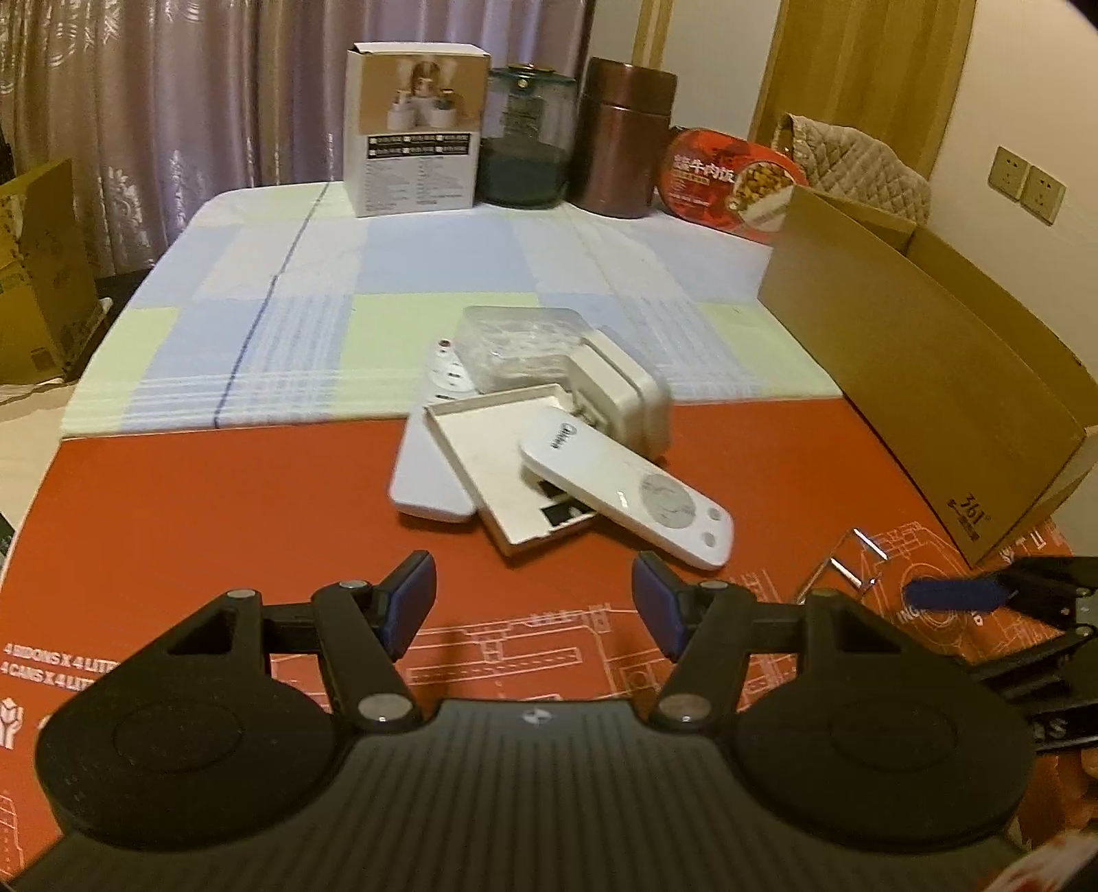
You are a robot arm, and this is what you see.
**Question:** Suppose a depth sensor's output is colored so far things are bright and near things are dark. Which of the white remote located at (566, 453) or the brown canister shows up darker?
**Answer:** the white remote

**Question:** Is the claim 'the white remote is nearer the camera than the brown canister' false?
**Answer:** no

